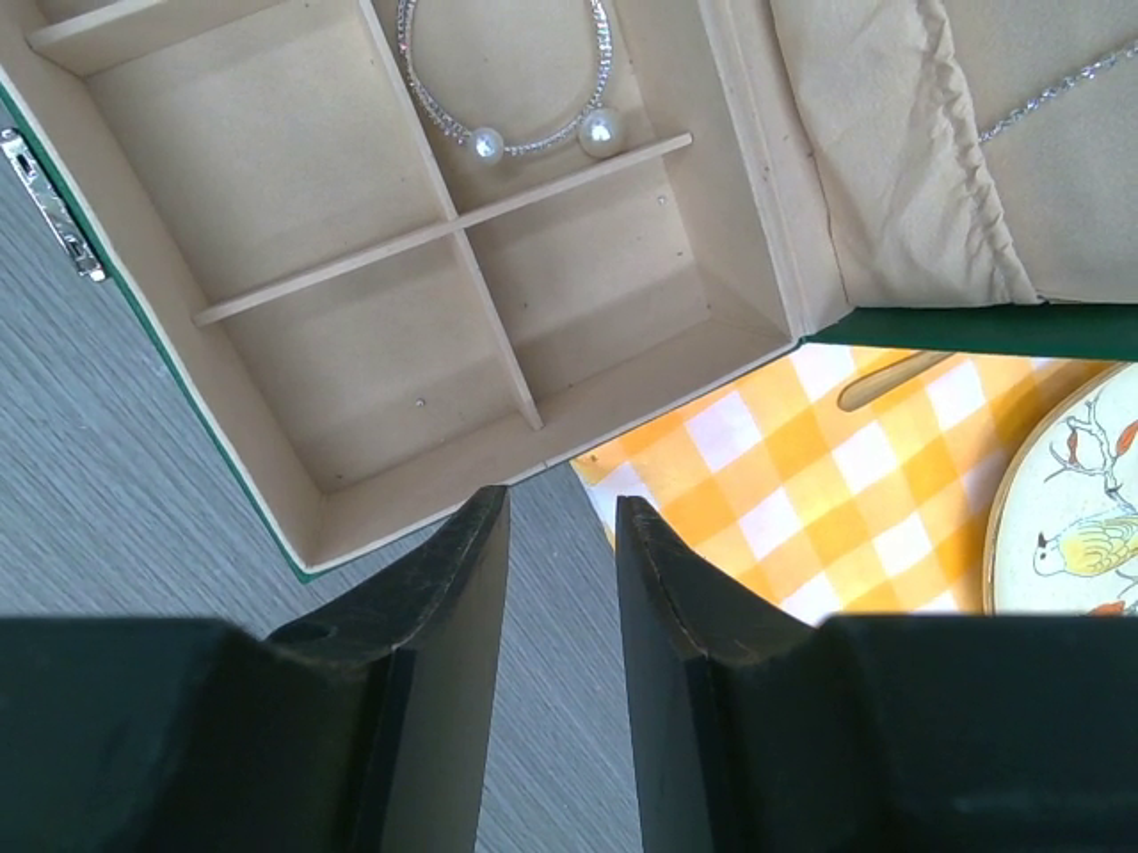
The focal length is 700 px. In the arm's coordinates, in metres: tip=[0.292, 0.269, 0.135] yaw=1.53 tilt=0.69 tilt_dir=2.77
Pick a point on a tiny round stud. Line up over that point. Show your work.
Tiny round stud: pixel (601, 132)
Where the gripper would land: (483, 409)
Error right in the image ≈ 0.038 m
Error up in the image ≈ 0.095 m
Image right, in the arm's axes = (cos(yaw), sin(yaw)) = (cos(1.53), sin(1.53)) = (0.041, 0.999)
Image up, in the arm's axes = (-sin(yaw), cos(yaw)) = (-0.999, 0.041)
Move = error right × image right + error up × image up = 0.038 × (0.041, 0.999) + 0.095 × (-0.999, 0.041) = (-0.093, 0.042) m
New position = tip + move = (0.292, 0.269) + (-0.093, 0.042) = (0.199, 0.311) m
Length of the move = √((-0.093)² + 0.042²) = 0.102 m
Lined up before the move (within 0.02 m)? 0.102 ≥ 0.02, so no
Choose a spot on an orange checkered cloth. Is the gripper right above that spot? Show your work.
Orange checkered cloth: pixel (831, 510)
Where the gripper would land: (483, 409)
Error right in the image ≈ 0.154 m
Error up in the image ≈ -0.053 m
Image right, in the arm's axes = (cos(yaw), sin(yaw)) = (cos(1.53), sin(1.53)) = (0.041, 0.999)
Image up, in the arm's axes = (-sin(yaw), cos(yaw)) = (-0.999, 0.041)
Move = error right × image right + error up × image up = 0.154 × (0.041, 0.999) + (-0.053) × (-0.999, 0.041) = (0.059, 0.152) m
New position = tip + move = (0.292, 0.269) + (0.059, 0.152) = (0.351, 0.421) m
Length of the move = √(0.059² + 0.152²) = 0.163 m
Lined up (within 0.02 m)? 0.163 ≥ 0.02, so no
